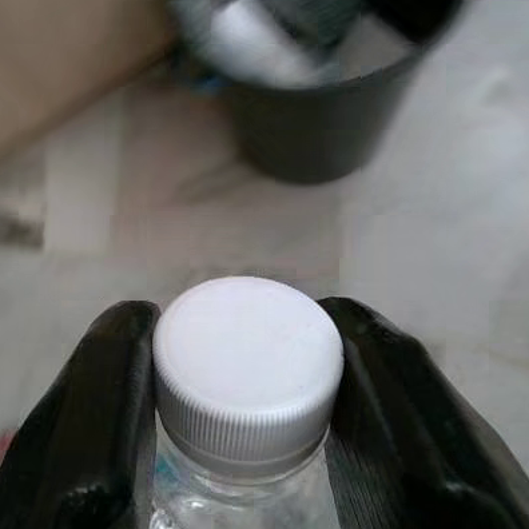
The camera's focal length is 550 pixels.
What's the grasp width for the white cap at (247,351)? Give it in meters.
0.026

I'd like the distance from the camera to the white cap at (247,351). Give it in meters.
0.082

